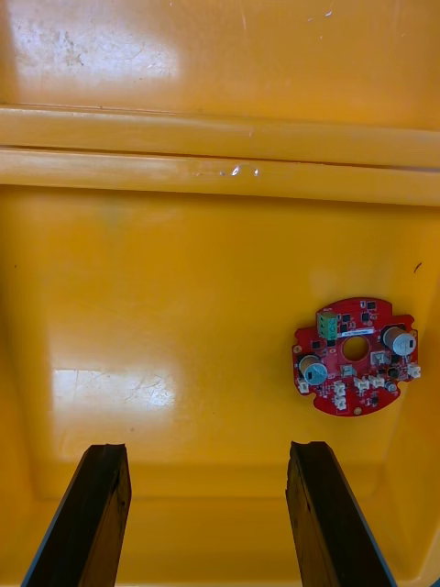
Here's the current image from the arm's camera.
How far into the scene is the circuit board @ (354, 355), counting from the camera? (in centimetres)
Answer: The depth of the circuit board @ (354, 355) is 26.2 centimetres.
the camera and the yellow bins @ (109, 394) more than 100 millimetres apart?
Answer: Yep.
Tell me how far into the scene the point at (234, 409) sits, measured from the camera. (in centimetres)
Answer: The point at (234, 409) has a depth from the camera of 28.2 centimetres.
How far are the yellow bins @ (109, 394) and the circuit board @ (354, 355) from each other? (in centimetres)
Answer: The vector from the yellow bins @ (109, 394) to the circuit board @ (354, 355) has a length of 18.5 centimetres.
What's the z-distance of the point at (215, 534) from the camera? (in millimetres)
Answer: In this image, the depth of the point at (215, 534) is roughly 290 millimetres.
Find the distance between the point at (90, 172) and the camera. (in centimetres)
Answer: In camera coordinates, the point at (90, 172) has a depth of 15.5 centimetres.
